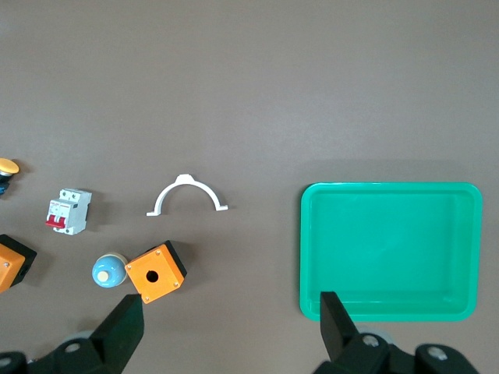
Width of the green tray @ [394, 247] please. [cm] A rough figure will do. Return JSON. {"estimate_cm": 33}
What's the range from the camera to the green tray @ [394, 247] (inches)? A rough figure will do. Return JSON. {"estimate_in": 23}
